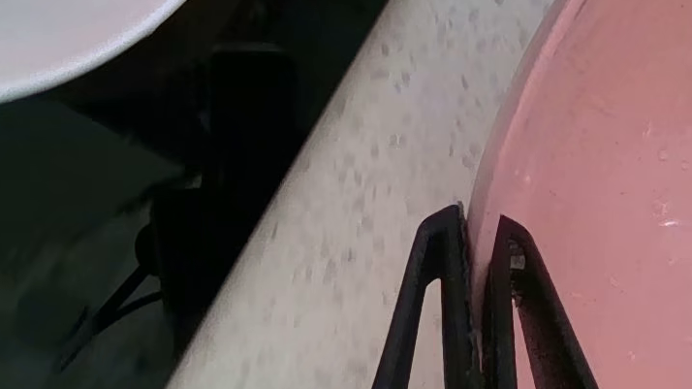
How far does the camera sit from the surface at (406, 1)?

7.1 inches.

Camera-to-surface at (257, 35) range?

7.1 inches.

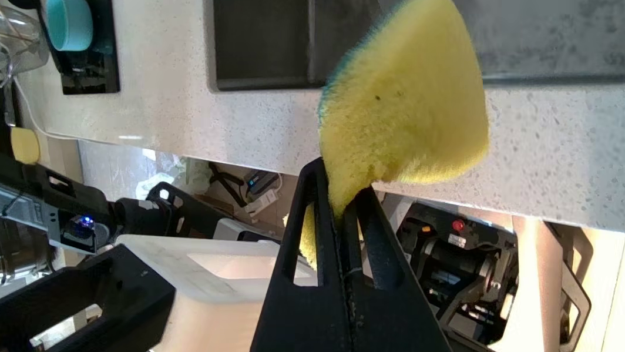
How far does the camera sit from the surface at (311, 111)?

17.1 inches.

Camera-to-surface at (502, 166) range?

12.4 inches.

